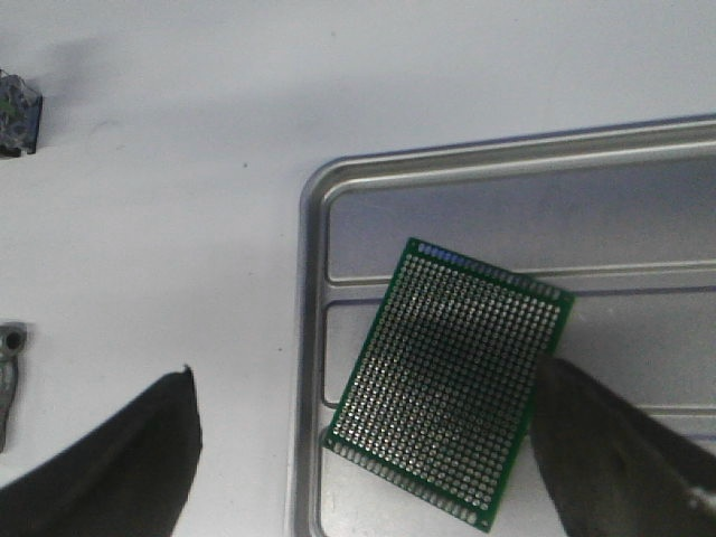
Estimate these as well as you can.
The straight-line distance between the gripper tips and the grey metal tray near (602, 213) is 12 centimeters.
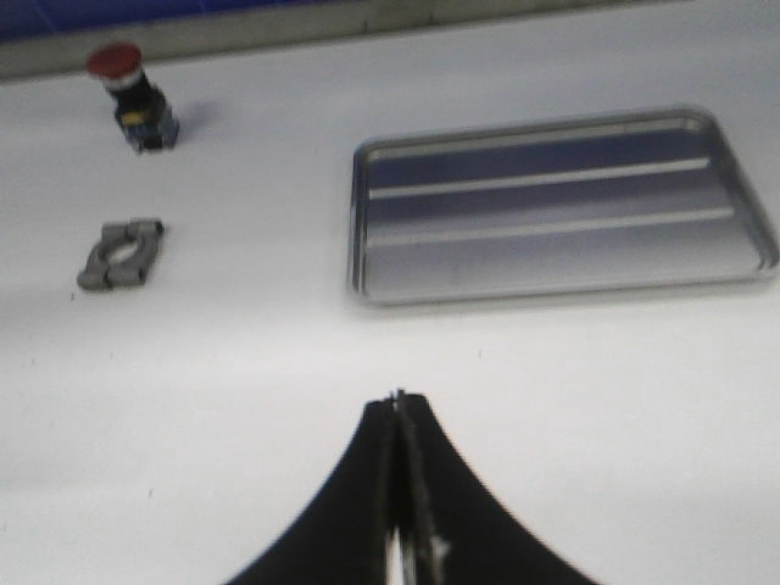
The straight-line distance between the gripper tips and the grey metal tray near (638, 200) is 30 centimeters.
